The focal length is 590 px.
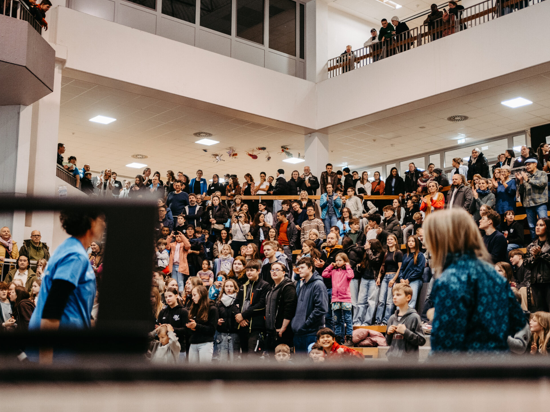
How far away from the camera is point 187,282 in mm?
8672

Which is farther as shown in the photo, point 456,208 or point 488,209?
point 488,209

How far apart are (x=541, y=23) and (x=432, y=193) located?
5.19 meters

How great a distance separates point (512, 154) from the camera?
514 inches

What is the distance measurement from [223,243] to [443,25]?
27.7ft

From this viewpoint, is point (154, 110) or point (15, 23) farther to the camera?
point (154, 110)

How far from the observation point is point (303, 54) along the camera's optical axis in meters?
18.7

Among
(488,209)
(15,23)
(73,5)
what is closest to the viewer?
(488,209)

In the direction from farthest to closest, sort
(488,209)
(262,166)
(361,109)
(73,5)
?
(262,166) → (361,109) → (73,5) → (488,209)

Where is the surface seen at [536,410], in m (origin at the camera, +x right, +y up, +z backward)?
(0.27, -0.21, -0.61)

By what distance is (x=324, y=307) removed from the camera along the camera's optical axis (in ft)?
22.1

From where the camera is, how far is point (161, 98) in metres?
15.4

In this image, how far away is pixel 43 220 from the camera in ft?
2.62

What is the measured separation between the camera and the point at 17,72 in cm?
1063

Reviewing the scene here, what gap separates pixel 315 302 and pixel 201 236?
5229 millimetres

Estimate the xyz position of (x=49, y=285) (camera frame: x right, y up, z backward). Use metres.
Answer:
(-0.61, -0.22, -1.60)

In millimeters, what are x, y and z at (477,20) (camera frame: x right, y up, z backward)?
(5176, 4729, -15333)

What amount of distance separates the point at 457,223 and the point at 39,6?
11218 millimetres

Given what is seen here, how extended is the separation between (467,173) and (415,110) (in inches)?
179

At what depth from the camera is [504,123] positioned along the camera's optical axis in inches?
698

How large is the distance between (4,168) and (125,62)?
4.10 metres

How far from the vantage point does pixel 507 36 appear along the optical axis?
13787mm

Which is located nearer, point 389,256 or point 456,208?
point 456,208
